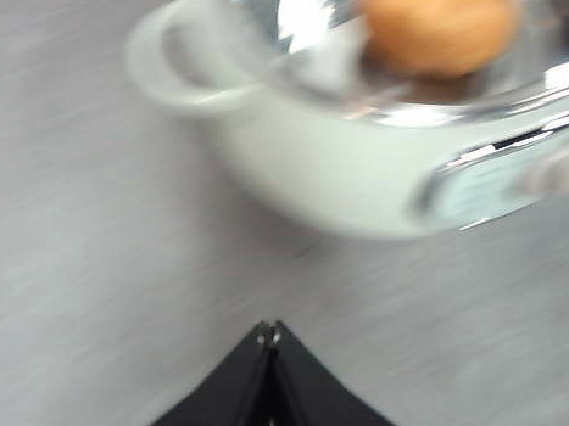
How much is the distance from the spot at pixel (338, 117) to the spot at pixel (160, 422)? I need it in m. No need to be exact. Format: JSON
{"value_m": 0.18}
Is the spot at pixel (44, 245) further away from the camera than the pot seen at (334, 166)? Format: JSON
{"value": true}
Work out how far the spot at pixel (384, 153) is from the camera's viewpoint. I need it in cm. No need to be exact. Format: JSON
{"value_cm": 25}
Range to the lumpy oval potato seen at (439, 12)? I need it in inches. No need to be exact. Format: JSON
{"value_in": 12}
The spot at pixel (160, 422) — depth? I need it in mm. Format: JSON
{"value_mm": 84}
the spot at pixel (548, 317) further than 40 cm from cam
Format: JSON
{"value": false}
